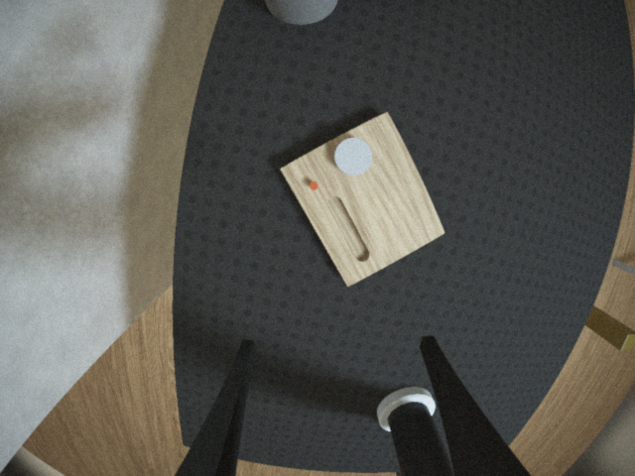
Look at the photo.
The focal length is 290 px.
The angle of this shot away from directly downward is 14°.
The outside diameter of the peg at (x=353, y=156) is 4 centimetres.
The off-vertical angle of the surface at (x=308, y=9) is 2°.
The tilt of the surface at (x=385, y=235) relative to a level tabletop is 0°.
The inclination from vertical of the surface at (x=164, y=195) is 0°.
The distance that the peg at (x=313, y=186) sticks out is 1 centimetre.
